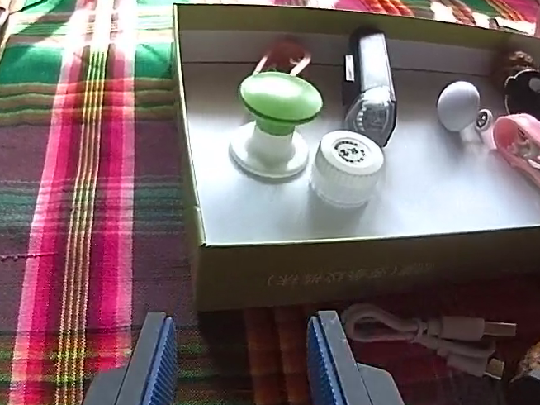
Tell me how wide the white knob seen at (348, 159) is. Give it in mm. Around 27 millimetres across.
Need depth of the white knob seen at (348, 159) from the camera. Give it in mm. 195 millimetres, roughly.
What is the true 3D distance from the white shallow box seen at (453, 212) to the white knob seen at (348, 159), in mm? roughly 58 millimetres
